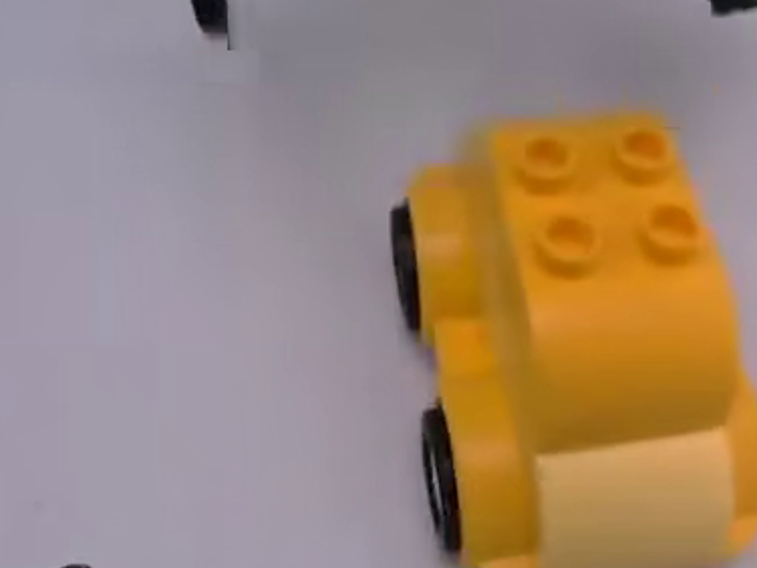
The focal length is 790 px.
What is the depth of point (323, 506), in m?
0.157
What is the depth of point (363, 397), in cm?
17.1
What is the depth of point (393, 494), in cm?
16.0
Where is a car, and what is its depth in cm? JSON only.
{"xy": [617, 339], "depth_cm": 12.2}
